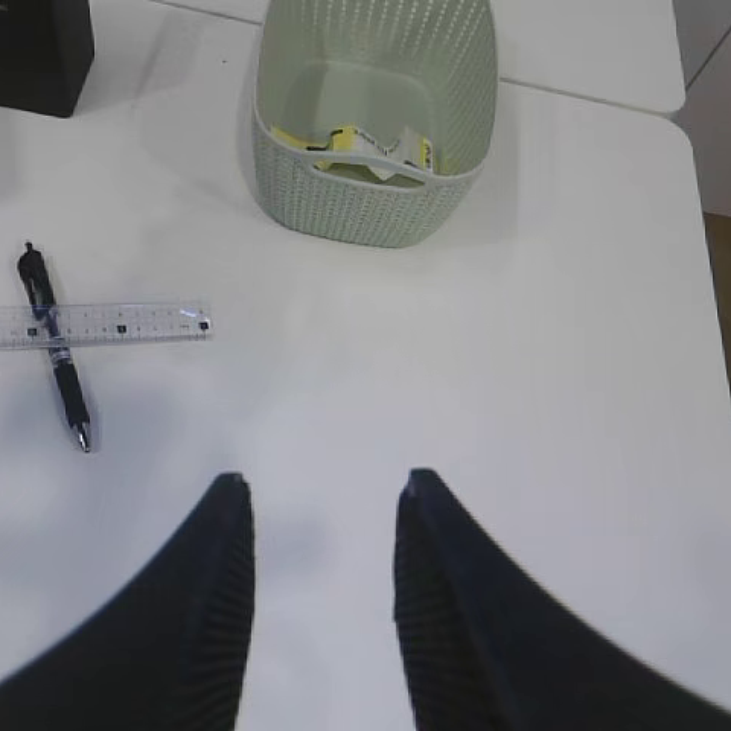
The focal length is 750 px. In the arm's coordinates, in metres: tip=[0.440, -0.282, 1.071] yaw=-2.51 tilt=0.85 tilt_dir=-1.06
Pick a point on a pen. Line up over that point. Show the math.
Pen: pixel (32, 273)
Going straight down, the gripper lands at: (234, 614)
Gap right in the picture ≈ -0.129 m
Gap up in the picture ≈ 0.198 m
Picture right, in the arm's axes = (cos(yaw), sin(yaw)) = (cos(-2.51), sin(-2.51)) = (-0.807, -0.590)
Picture up, in the arm's axes = (-sin(yaw), cos(yaw)) = (0.590, -0.807)
Move = gap right · picture right + gap up · picture up = -0.129 · (-0.807, -0.590) + 0.198 · (0.590, -0.807) = (0.221, -0.084) m
Goal = tip + move = (0.440, -0.282) + (0.221, -0.084) = (0.661, -0.366) m
Distance to move = √(0.221² + (-0.084)²) = 0.236 m
Lined up before the move (within 0.02 m)? 0.236 ≥ 0.02, so no
